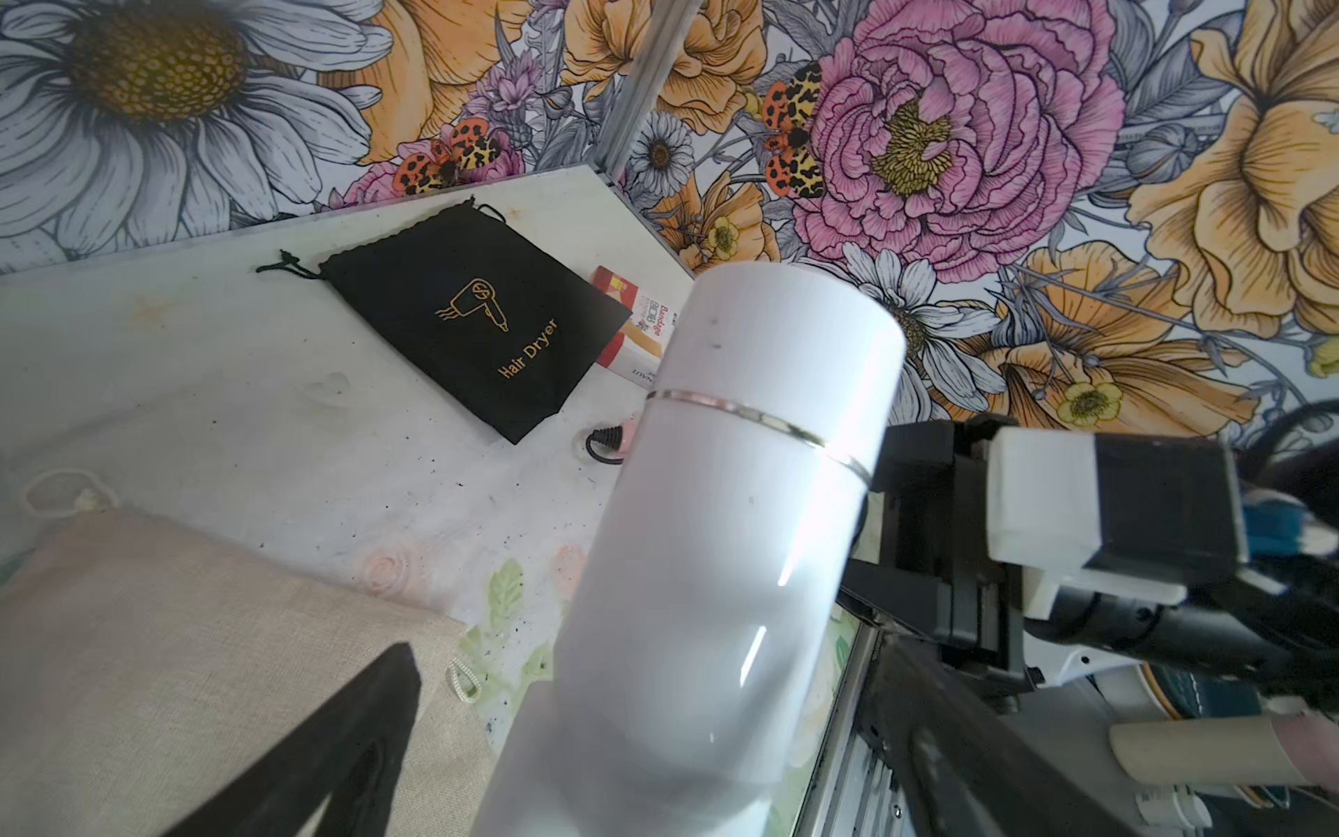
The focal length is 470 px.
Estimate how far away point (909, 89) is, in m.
0.576
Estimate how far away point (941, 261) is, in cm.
63.3
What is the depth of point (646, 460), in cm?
10.7
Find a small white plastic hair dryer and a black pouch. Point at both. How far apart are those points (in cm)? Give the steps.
Small white plastic hair dryer: pixel (783, 425), depth ~ 9.8 cm
Black pouch: pixel (467, 298), depth ~ 51.0 cm
Offset in the image plane ~ 25.6 cm
Depth offset = 51.0 - 9.8 = 41.2 cm
Distance = sqrt(offset in the image plane**2 + depth offset**2) = sqrt(25.6**2 + 41.2**2) = 48.5 cm
